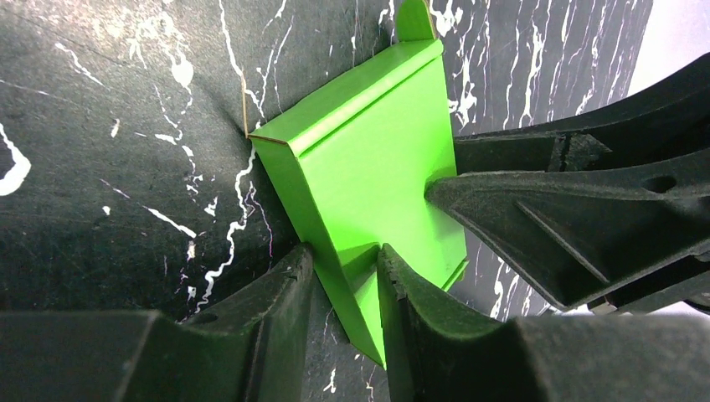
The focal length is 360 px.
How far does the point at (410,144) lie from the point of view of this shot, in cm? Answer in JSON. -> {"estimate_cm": 14.3}
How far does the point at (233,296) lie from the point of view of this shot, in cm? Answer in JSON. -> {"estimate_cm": 8.8}
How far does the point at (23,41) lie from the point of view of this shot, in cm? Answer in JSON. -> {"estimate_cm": 7.7}
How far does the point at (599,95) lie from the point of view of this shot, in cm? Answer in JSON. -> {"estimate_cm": 43.2}
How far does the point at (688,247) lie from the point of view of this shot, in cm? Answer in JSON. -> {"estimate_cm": 12.5}
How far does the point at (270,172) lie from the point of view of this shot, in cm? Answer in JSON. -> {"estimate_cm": 12.6}
